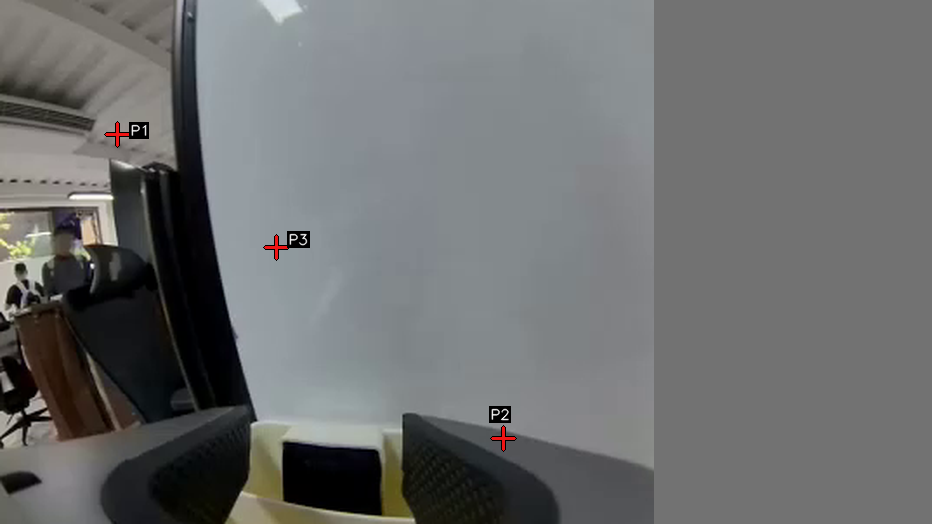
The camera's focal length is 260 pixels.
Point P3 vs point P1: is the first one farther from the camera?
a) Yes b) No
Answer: b) No
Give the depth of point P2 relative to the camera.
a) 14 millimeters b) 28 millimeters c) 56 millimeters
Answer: c) 56 millimeters
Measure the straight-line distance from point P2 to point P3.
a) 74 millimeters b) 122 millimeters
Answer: b) 122 millimeters
